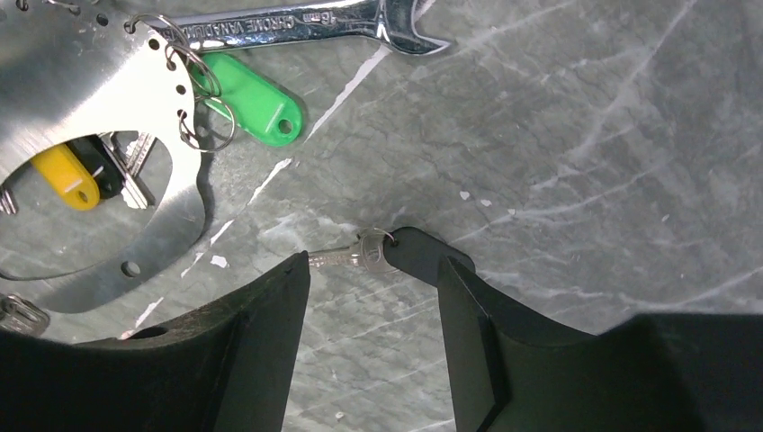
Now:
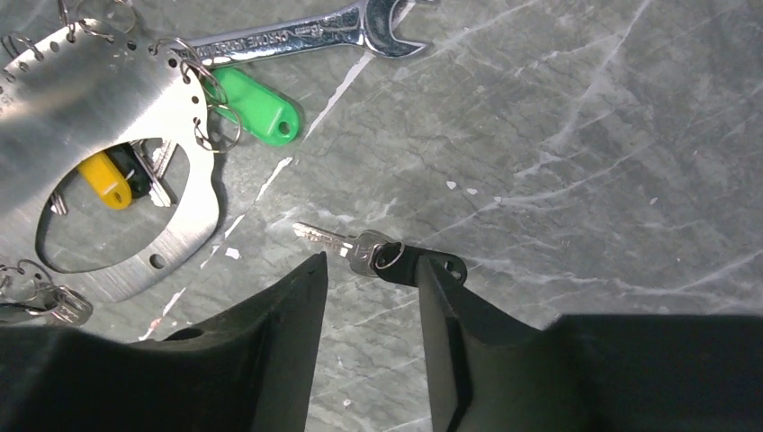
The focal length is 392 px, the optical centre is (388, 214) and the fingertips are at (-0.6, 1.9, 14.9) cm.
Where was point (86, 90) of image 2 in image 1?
[41, 67]
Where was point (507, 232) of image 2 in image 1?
[519, 245]
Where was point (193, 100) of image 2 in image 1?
[179, 89]
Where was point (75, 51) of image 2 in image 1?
[27, 21]
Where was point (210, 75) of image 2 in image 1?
[200, 62]
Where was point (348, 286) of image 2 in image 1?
[347, 298]
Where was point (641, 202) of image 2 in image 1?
[654, 218]
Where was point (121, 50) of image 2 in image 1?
[88, 25]
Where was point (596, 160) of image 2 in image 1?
[614, 175]
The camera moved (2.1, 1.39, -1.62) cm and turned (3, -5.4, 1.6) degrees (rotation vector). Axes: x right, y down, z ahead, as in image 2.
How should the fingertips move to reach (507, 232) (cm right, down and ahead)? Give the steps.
Same point in image 1: (519, 245)
Lens distortion: small
Without the rotation = (519, 245) rotated by (-3, 5.4, -1.6) degrees = (564, 263)
Parallax in x = 564 - 507 = 57 px
Pixels from centre = 564 - 388 = 176 px
Depth = (focal length · move right - pixels from centre · move ahead) / parallax = (392 · 2.1 - 176 · (-1.62)) / 57 = (823.2 - (-285.12)) / 57 = 1108.32 / 57 = 19.4 cm
Right of the camera = (x - centre x) · depth / focal length = (507 - 388) · 19.4 / 392 = 5.9 cm
Down from the camera = (y - centre y) · depth / focal length = (232 - 214) · 19.4 / 392 = 0.9 cm
Offset = (right, down, depth) - fingertips = (5.9, 0.9, 19.4) - (-0.6, 1.9, 14.9) = (6.5, -1.0, 4.5) cm
If I closed now, would that point be between the fingertips? no
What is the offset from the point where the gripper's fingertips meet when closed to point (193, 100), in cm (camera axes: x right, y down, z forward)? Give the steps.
Same point in image 1: (179, 89)
Lens distortion: small
Without the rotation = (179, 89) rotated by (-3, 5.4, -1.6) degrees = (224, 121)
Parallax in x = 224 - 193 = 31 px
Pixels from centre = 224 - 388 = -164 px
Depth = (focal length · move right - pixels from centre · move ahead) / parallax = (392 · 2.1 - (-164) · (-1.62)) / 31 = (823.2 - 265.68) / 31 = 557.52 / 31 = 18.0 cm
Right of the camera = (x - centre x) · depth / focal length = (193 - 388) · 18.0 / 392 = -9.0 cm
Down from the camera = (y - centre y) · depth / focal length = (100 - 214) · 18.0 / 392 = -5.2 cm
Offset = (right, down, depth) - fingertips = (-9.0, -5.2, 18.0) - (-0.6, 1.9, 14.9) = (-8.4, -7.1, 3.1) cm
If I closed now, would that point be between the fingertips? no
